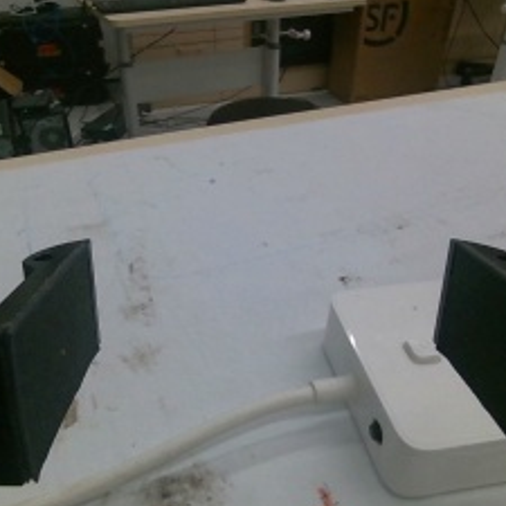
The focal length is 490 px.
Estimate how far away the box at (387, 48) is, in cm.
252.9
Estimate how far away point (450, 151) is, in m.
0.435
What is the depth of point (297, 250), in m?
0.313
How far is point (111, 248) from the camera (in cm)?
32.0
